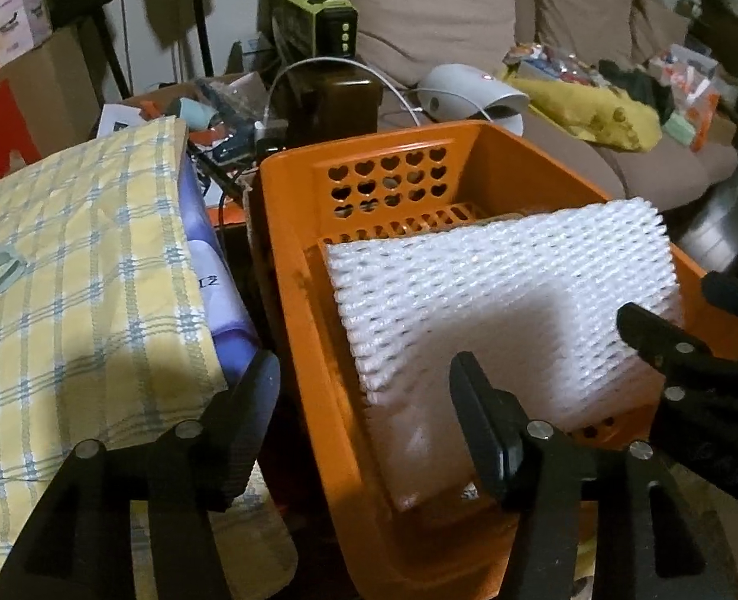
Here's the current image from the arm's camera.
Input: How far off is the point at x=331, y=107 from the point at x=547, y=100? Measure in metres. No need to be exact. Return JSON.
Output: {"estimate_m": 0.59}
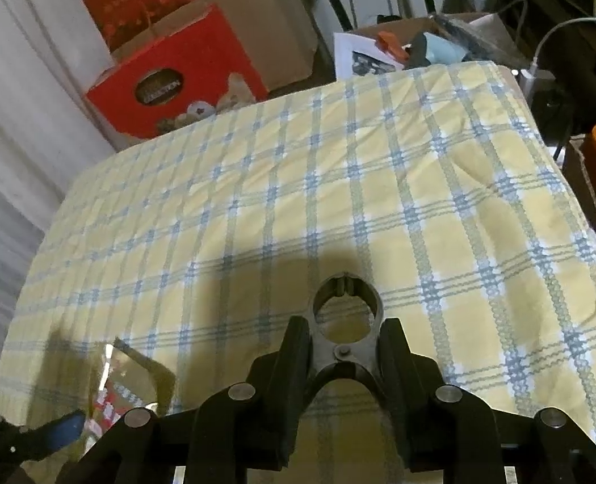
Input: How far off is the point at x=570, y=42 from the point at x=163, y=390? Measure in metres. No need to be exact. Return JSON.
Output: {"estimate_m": 0.53}
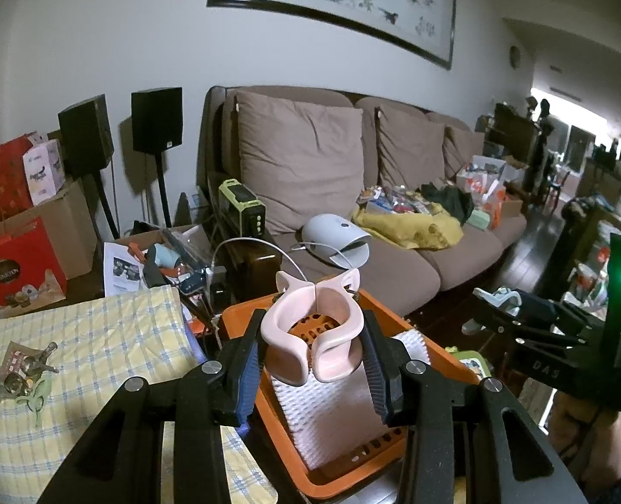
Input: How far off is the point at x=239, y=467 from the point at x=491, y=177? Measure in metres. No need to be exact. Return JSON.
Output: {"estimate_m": 1.51}
